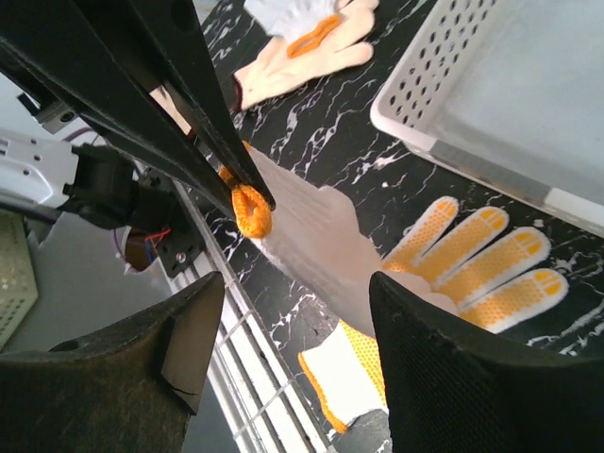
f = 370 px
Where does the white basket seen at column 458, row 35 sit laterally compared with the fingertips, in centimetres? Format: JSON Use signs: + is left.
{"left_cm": -13.7}
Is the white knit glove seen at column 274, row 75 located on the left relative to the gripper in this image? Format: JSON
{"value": true}
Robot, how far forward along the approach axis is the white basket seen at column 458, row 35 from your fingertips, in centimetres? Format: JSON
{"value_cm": 25.5}
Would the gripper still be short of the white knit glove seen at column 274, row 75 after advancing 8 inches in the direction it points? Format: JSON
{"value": true}
